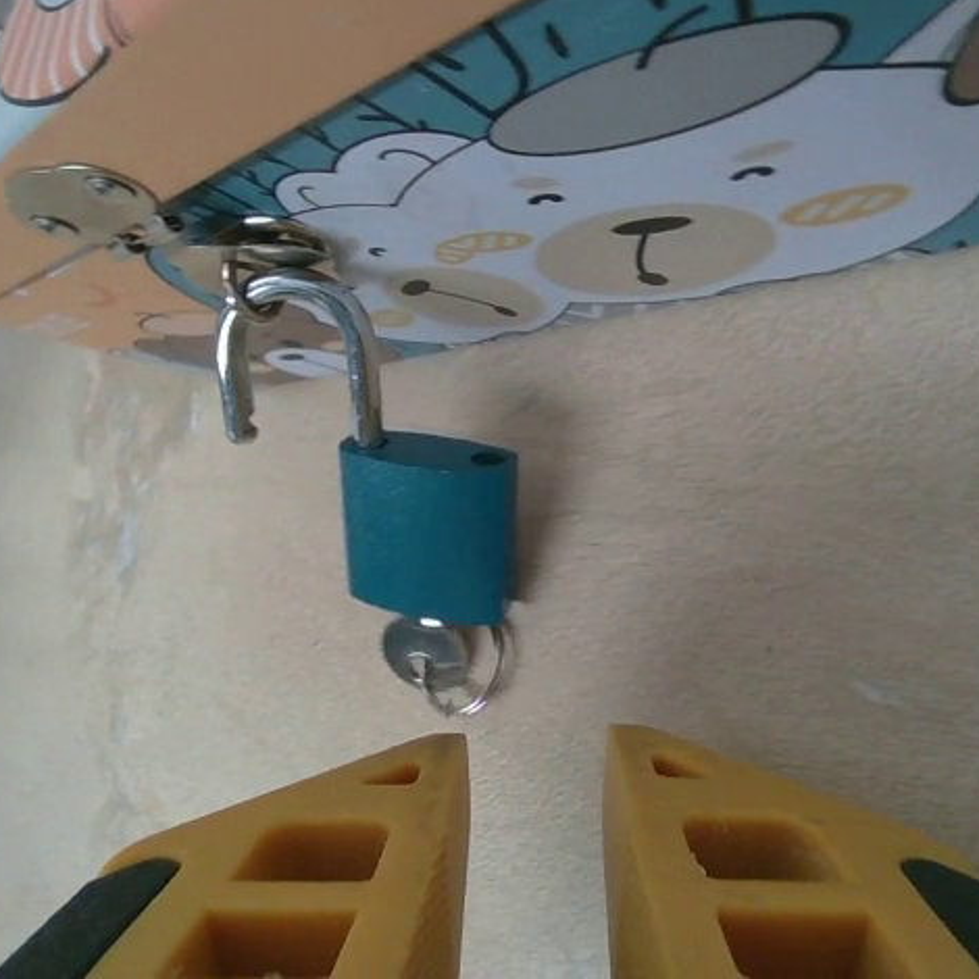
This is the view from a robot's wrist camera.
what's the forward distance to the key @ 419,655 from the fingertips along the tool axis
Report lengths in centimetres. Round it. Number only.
3
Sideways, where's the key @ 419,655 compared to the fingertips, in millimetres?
left: 20
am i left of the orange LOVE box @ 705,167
Yes.
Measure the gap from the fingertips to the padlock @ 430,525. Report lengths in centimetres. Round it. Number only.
4
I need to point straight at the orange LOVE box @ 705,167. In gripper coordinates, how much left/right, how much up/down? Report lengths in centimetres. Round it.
right: 1, up: 7
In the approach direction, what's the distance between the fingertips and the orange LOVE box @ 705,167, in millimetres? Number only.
13
